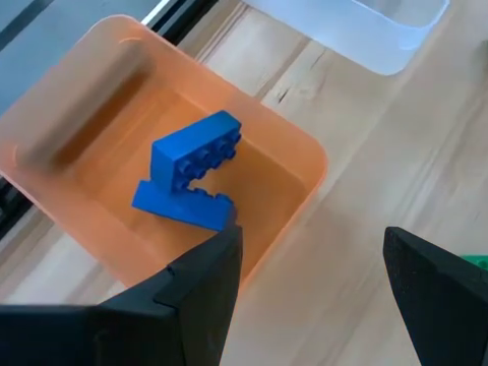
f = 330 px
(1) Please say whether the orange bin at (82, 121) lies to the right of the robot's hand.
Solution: No.
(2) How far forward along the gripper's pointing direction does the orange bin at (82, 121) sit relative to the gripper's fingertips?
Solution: 0.159 m.
